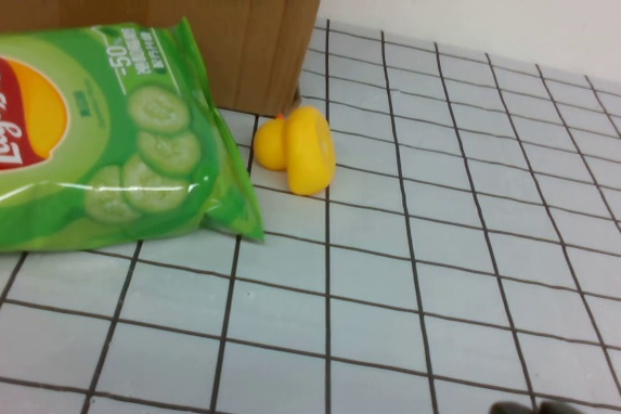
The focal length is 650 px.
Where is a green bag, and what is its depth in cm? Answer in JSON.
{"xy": [69, 140], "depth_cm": 28.8}
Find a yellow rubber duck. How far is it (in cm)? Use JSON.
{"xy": [298, 146], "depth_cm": 36.6}
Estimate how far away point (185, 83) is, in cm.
33.2
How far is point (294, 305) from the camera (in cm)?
31.8
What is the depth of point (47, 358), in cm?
26.8
